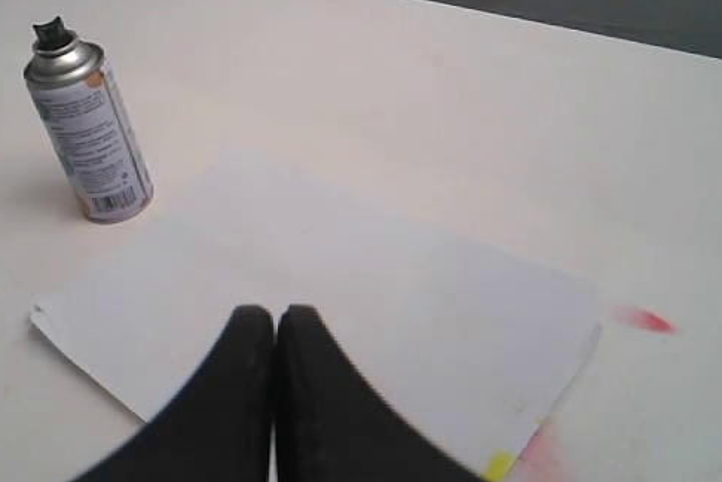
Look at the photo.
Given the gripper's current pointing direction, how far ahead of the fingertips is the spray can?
391 mm
